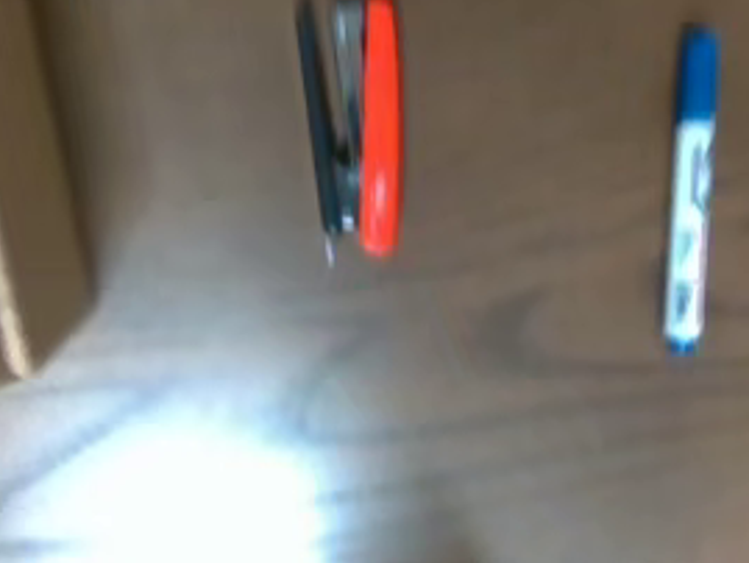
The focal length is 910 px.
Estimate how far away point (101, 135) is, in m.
0.37
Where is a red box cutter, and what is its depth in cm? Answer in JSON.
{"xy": [355, 151], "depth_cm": 37.2}
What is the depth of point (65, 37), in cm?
36.6
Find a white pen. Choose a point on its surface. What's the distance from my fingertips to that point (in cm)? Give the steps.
Where the fingertips would meet: at (416, 495), depth ≈ 9.5 cm
White pen: at (700, 54), depth ≈ 39.1 cm
Ahead = object depth − fingertip depth = 39.1 − 9.5 = 29.6 cm
Right of the fingertips ≈ 12.2 cm
Down from the fingertips ≈ -8.2 cm
Straight-line distance = √(ahead² + right² + down²) = √(29.6² + 12.2² + (-8.2)²) = 33.0 cm
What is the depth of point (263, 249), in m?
0.38
